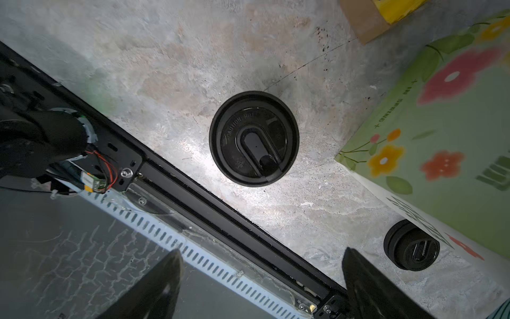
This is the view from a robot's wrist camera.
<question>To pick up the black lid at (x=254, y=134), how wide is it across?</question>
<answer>8.4 cm</answer>
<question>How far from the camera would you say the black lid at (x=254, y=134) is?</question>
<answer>16.2 cm</answer>
